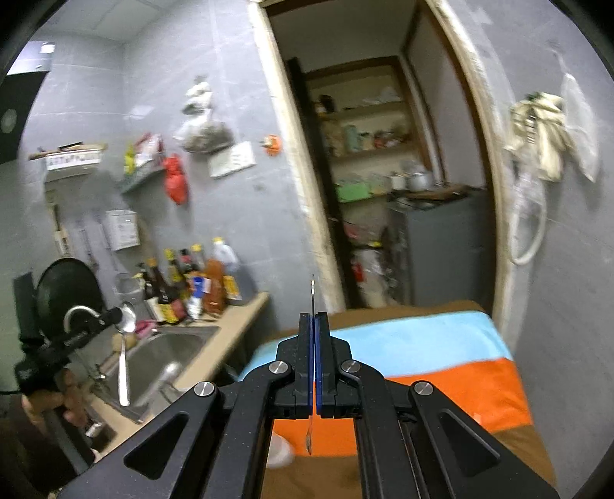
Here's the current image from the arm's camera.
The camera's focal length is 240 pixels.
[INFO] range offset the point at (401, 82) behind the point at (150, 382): 0.877 m
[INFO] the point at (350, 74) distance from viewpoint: 1.639 m
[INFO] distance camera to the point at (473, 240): 1.020 m
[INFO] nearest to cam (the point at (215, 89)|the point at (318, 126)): The point at (215, 89)
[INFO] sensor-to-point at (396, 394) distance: 0.066 m
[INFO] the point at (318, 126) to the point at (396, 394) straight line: 1.697 m
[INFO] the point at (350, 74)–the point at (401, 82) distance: 0.451 m
